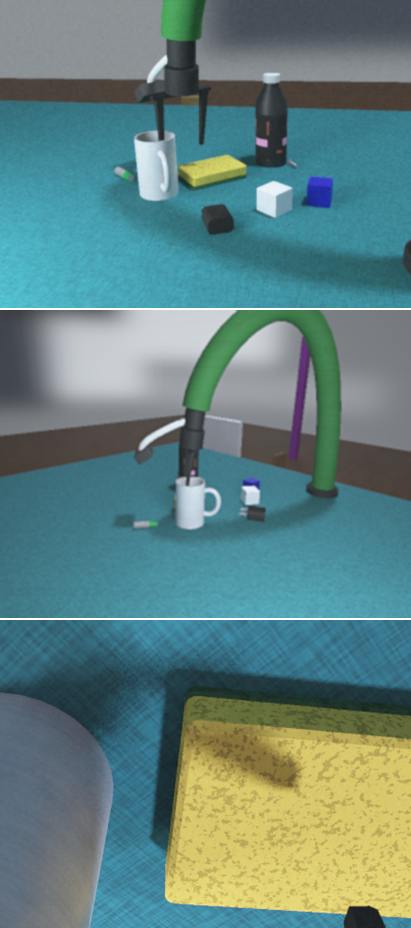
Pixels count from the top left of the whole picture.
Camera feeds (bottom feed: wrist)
What's the depth of the sponge at pixel x=324, y=806 in this frame? (in centimetres) Roughly is fine.
Answer: approx. 15 cm
In the actual world, the spot at pixel x=384, y=782 is how far from the spot at pixel x=328, y=702? (in centimetres) Roughly is fine.
Answer: approx. 3 cm
Judge whether the spot at pixel x=328, y=702 lies more than 20 cm away from the camera.
Answer: no
How far apart, point to point, are the sponge at pixel x=324, y=806 and the spot at pixel x=268, y=688? (in centimetres) Roughly is fine.
Answer: approx. 4 cm
